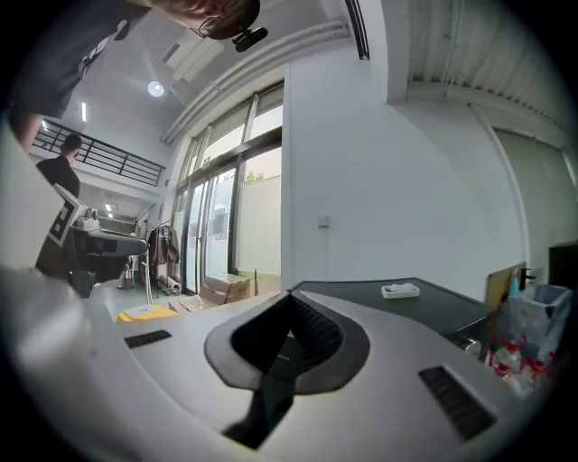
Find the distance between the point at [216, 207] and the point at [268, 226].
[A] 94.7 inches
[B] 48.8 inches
B
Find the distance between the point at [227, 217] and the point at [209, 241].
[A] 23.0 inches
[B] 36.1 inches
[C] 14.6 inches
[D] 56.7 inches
A
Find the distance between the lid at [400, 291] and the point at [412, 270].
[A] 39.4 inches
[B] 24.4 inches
B
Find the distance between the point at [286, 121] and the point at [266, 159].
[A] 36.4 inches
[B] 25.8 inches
B
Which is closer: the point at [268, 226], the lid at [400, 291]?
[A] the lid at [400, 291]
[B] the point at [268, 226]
A
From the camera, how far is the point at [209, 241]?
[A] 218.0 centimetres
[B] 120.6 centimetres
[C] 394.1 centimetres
A
